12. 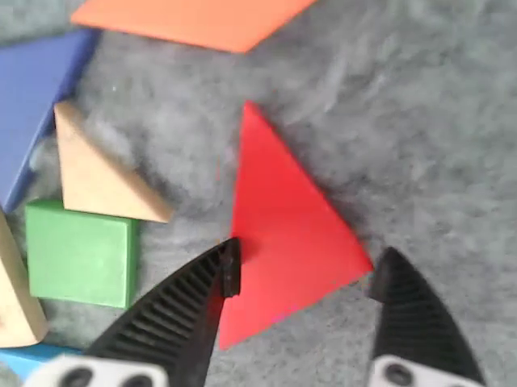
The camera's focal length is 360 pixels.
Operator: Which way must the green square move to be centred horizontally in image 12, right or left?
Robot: right
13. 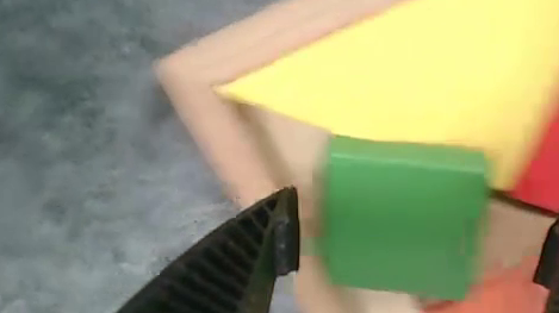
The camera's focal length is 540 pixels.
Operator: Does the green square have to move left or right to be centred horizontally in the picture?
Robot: left
